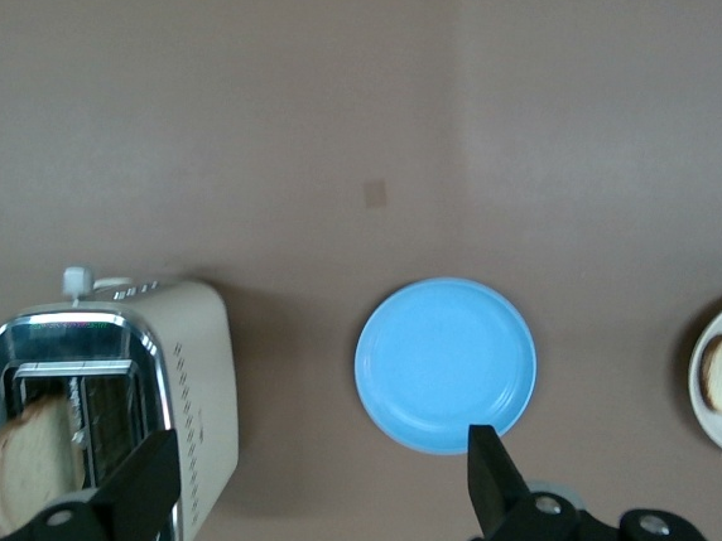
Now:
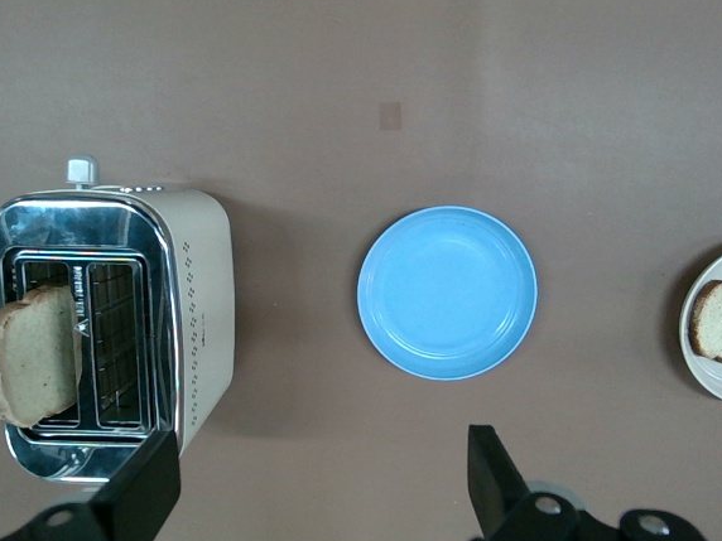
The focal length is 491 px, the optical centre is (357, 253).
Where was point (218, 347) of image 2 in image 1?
[219, 436]
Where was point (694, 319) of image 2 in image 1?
[704, 375]
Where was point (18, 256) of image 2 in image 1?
[16, 374]
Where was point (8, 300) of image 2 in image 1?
[9, 417]
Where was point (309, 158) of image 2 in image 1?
[299, 240]
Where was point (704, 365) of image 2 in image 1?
[720, 423]
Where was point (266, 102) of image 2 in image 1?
[255, 190]
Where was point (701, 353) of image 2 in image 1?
[715, 411]
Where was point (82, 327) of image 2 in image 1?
[80, 435]
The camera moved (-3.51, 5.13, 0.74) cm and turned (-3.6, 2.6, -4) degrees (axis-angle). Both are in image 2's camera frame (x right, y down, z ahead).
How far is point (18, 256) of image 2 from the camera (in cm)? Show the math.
Match in image 1: (16, 374)
Lens distortion: small
Corrected for the turn = (16, 374) rotated by (3.6, -2.6, 4) degrees = (-20, 320)
Parallax in y = 320 - 256 = 64 px
Pixels from centre = 320 - 253 = 67 px
Depth = (focal length * move down - pixels from centre * move ahead) / parallax = (491 * 5.13 - 67 * 0.74) / 64 = (2518.83 - 49.58) / 64 = 2469.25 / 64 = 38.6 cm
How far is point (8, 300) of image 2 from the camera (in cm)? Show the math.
Match in image 1: (9, 417)
Lens distortion: small
Corrected for the turn = (9, 417) rotated by (3.6, -2.6, 4) degrees = (-29, 363)
Parallax in y = 363 - 300 = 63 px
Pixels from centre = 363 - 253 = 110 px
Depth = (focal length * move down - pixels from centre * move ahead) / parallax = (491 * 5.13 - 110 * 0.74) / 63 = (2518.83 - 81.4) / 63 = 2437.43 / 63 = 38.7 cm
